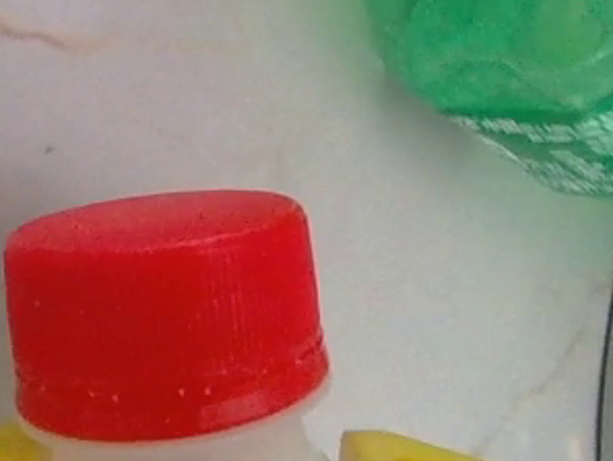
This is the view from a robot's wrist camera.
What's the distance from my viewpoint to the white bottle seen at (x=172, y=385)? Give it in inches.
2.6 in
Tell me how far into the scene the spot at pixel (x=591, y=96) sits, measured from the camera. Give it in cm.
11.3 cm
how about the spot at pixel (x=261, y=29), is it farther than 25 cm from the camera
no
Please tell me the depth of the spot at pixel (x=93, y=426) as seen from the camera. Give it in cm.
6.8 cm
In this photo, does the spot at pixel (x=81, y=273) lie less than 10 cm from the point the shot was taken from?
yes
